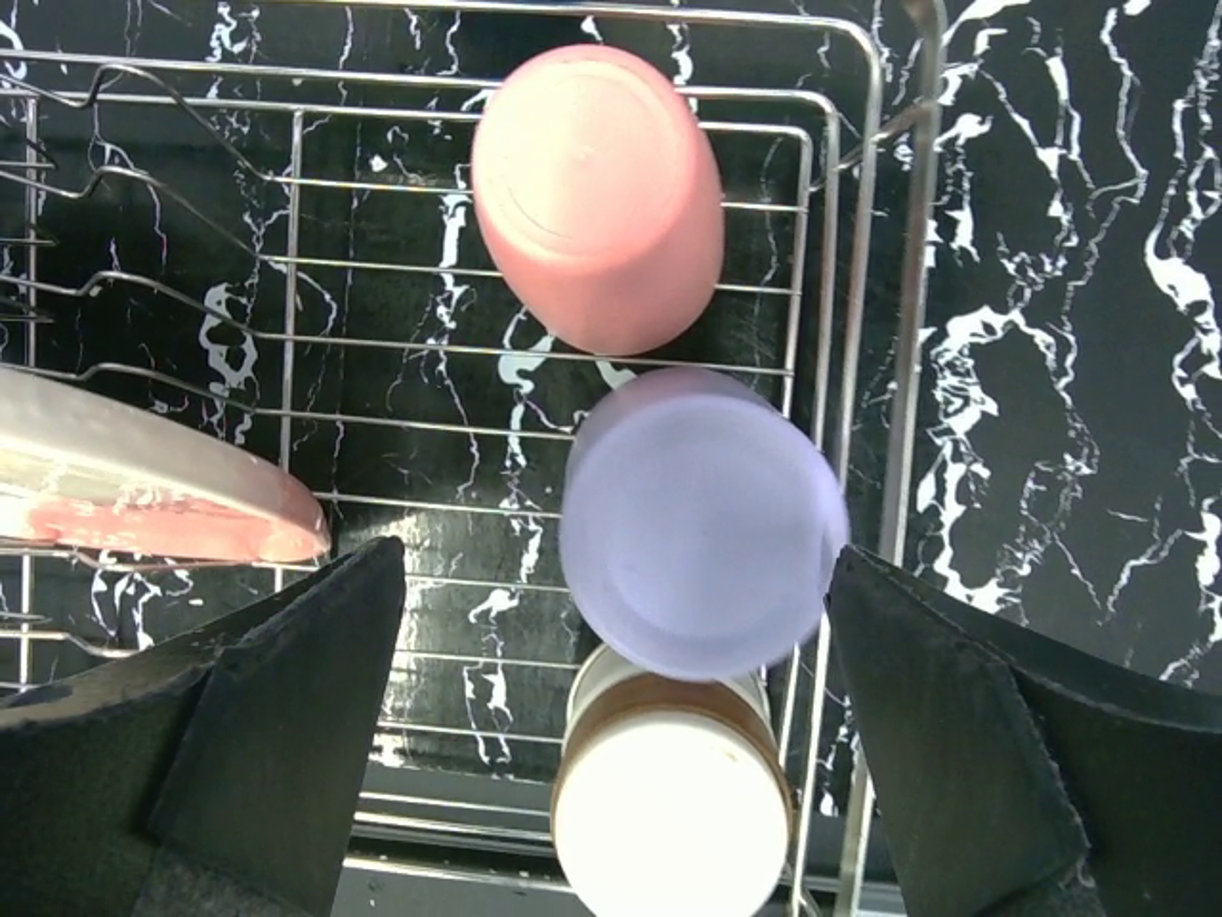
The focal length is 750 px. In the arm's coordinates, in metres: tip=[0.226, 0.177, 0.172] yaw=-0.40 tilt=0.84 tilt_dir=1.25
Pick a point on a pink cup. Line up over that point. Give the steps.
Pink cup: pixel (596, 180)
Going straight down, the gripper lands at: (612, 559)
Offset right in the image ≈ -0.004 m
Offset up in the image ≈ 0.085 m
Image right, in the arm's axes = (cos(yaw), sin(yaw)) = (cos(-0.40), sin(-0.40)) = (0.921, -0.389)
Image up, in the arm's axes = (-sin(yaw), cos(yaw)) = (0.389, 0.921)
Move = offset right × image right + offset up × image up = -0.004 × (0.921, -0.389) + 0.085 × (0.389, 0.921) = (0.029, 0.080) m
Target = tip + move = (0.226, 0.177) + (0.029, 0.080) = (0.255, 0.257) m
Length of the move = √(0.029² + 0.080²) = 0.085 m
Lined up to begin with (within 0.02 m)? 0.085 ≥ 0.02, so no
